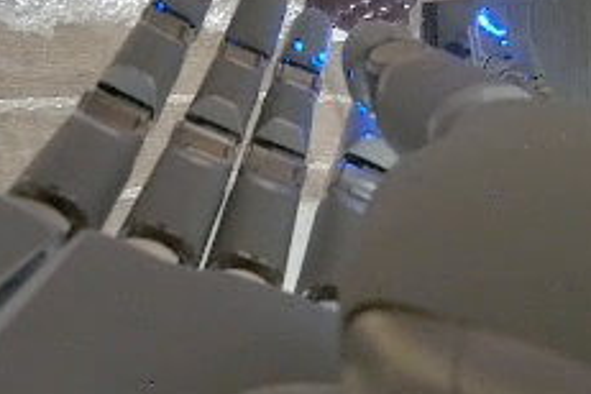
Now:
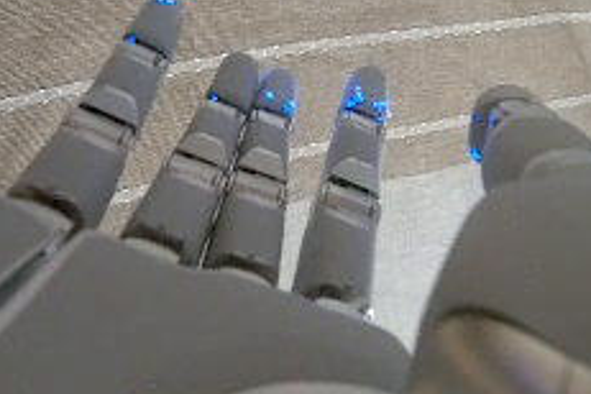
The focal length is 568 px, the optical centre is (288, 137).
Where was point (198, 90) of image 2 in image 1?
out of view
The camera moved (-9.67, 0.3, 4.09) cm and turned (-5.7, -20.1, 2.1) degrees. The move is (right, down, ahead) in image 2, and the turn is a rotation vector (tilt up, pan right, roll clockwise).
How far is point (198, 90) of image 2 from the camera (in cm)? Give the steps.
Match in image 1: out of view, so can't triangulate
Depth by eye ≈ 59.4 cm
